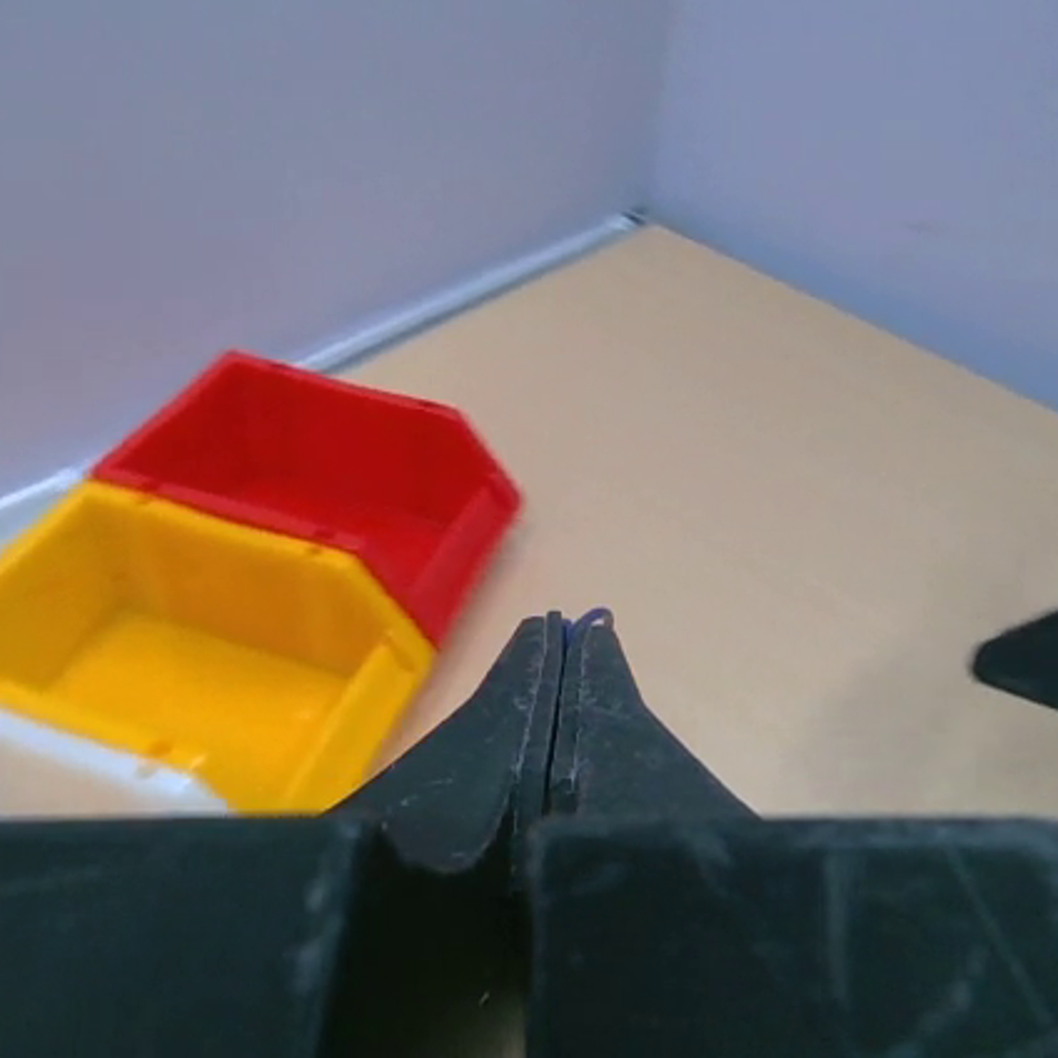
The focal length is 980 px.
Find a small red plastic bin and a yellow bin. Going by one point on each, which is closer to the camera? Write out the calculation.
Small red plastic bin: at (270, 445), depth ≈ 56.3 cm
Yellow bin: at (233, 655), depth ≈ 48.3 cm
Depths: 48.3 < 56.3
Closer to the camera: yellow bin
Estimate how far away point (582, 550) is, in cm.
56.8
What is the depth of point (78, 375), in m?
0.554
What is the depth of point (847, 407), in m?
0.703
